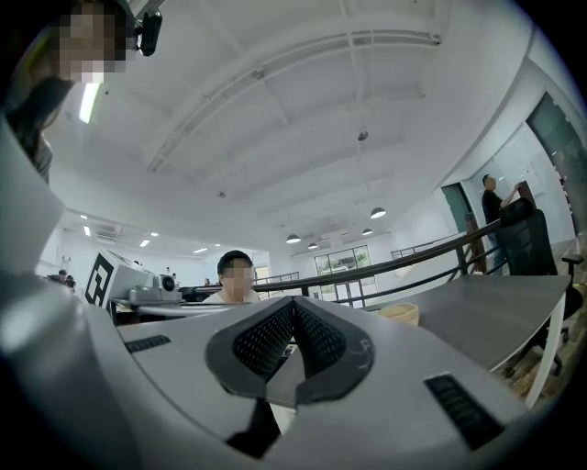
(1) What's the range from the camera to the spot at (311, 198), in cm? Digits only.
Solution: 448.6
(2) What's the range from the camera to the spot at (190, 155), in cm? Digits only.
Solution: 220.4
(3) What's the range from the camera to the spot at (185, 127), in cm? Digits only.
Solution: 152.4
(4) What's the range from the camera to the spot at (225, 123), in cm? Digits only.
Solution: 186.3
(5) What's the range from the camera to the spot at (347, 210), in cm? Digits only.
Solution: 537.5
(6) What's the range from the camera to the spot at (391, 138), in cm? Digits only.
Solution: 255.1
